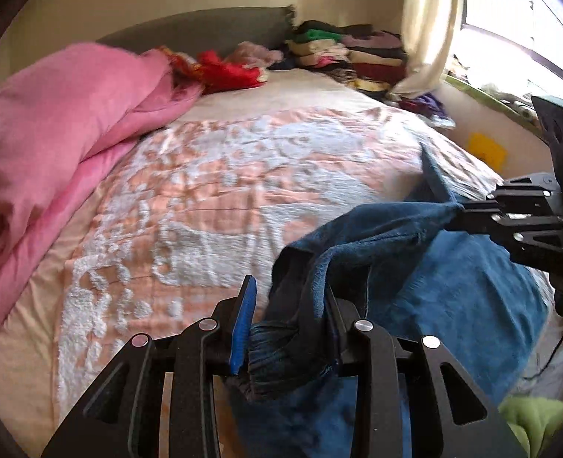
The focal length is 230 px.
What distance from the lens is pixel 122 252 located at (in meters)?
0.205

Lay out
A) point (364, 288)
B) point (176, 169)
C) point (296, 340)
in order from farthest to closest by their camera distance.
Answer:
1. point (176, 169)
2. point (364, 288)
3. point (296, 340)

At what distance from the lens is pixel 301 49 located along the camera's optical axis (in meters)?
1.344

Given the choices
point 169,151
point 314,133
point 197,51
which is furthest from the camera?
point 197,51

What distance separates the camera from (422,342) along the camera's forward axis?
0.062m

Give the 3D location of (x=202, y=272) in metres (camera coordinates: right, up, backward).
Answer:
(-0.079, -0.044, -0.215)

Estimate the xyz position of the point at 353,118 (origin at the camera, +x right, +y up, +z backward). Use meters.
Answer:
(0.198, 0.304, -0.555)

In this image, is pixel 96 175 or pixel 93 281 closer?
pixel 93 281

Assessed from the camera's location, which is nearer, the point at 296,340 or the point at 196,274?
the point at 296,340

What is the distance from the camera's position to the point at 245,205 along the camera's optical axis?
27.5 cm

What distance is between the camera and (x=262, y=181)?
0.310 m

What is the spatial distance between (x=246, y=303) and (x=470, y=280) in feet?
0.854

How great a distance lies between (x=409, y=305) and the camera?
17.9 centimetres

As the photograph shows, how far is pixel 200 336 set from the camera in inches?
2.78

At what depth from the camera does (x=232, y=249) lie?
236 millimetres

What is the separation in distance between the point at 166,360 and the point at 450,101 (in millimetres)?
2082

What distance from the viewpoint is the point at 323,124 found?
0.502 metres

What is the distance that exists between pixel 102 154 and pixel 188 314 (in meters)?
0.405

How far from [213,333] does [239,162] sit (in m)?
0.318

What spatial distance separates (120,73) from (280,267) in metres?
0.451

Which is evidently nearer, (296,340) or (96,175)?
(296,340)

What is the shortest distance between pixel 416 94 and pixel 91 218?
6.141 feet

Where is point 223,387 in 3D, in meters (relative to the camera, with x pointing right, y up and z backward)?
(-0.045, -0.123, -0.141)
